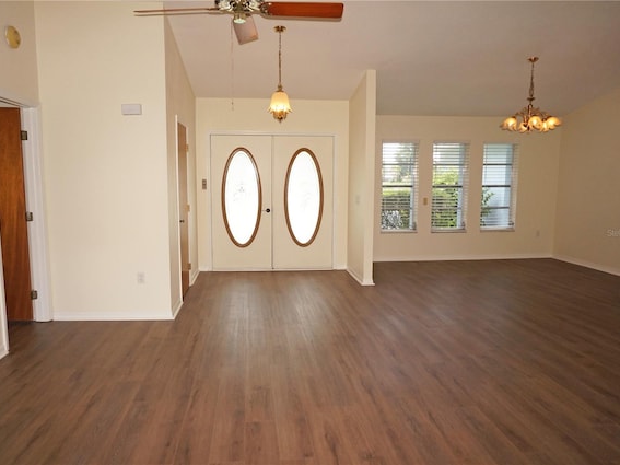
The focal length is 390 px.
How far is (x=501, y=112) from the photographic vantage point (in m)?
7.12

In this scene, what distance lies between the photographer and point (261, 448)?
2.04 m

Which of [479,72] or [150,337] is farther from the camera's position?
[479,72]

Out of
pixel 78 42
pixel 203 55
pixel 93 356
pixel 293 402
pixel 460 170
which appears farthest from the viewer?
pixel 460 170

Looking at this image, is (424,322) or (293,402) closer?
(293,402)

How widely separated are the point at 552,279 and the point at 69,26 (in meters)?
6.88

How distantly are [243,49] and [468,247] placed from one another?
17.6ft

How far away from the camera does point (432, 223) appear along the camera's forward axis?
7441 mm

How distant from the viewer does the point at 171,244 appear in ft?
13.4

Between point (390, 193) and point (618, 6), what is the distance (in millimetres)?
3886

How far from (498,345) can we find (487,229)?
4.58m

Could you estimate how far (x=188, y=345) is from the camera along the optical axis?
11.0 feet

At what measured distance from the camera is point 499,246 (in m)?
7.67

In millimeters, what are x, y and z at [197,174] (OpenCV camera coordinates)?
(-1804, -926, 6217)

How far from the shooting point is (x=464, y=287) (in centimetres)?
551

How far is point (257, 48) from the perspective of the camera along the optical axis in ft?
15.5

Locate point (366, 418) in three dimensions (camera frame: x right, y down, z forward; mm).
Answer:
(334, 1098, 2332)

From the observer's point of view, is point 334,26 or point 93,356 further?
point 334,26

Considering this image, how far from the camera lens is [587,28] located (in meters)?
4.59

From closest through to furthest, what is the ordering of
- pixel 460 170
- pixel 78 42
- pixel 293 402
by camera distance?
1. pixel 293 402
2. pixel 78 42
3. pixel 460 170

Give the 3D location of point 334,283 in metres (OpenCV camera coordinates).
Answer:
(0.34, 0.74, 5.65)

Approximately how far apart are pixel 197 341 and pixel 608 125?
7029 mm

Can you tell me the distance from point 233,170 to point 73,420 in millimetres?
4624
